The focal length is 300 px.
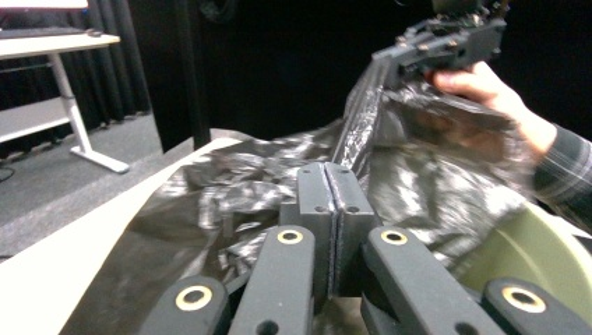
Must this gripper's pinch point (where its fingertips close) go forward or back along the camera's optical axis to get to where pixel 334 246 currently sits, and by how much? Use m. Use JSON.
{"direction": "back", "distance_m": 0.030}

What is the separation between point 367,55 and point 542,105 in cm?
66.3

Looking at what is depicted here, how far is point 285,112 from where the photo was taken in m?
1.560

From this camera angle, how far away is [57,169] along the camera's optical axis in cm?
180.5

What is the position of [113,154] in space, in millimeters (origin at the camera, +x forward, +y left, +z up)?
(1975, 1194, 89)

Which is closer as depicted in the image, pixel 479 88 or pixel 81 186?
pixel 479 88

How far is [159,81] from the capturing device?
1500 millimetres

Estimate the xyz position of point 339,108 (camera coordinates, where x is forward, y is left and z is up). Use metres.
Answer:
(1.421, -0.205, 0.279)

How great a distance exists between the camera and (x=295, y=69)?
1.429 meters

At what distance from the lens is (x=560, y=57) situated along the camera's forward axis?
1008mm

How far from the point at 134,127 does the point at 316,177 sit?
8.454 feet

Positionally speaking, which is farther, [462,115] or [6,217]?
[6,217]

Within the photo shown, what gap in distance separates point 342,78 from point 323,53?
140 millimetres

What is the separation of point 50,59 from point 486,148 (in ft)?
6.922

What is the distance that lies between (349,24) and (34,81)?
1.874 metres

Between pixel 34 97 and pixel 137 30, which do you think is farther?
pixel 34 97

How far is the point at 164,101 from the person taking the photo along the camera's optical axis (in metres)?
1.561

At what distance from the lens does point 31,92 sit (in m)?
1.803

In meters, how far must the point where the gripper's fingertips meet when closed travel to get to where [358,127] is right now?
0.086

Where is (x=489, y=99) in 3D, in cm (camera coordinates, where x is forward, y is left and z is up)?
(27.2, -17.5, 6.2)

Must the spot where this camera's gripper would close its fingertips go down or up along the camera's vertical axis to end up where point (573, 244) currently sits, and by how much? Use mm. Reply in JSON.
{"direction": "down", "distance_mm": 39}

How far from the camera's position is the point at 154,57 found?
4.688 ft

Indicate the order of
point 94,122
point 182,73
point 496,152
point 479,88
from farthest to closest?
point 94,122
point 182,73
point 479,88
point 496,152

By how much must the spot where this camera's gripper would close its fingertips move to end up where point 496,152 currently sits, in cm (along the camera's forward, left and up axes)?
(9.2, -12.7, 1.8)

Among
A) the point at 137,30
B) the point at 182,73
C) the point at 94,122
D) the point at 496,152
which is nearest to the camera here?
the point at 496,152

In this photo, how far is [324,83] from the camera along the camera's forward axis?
1.399m

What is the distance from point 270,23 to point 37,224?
142.6 cm
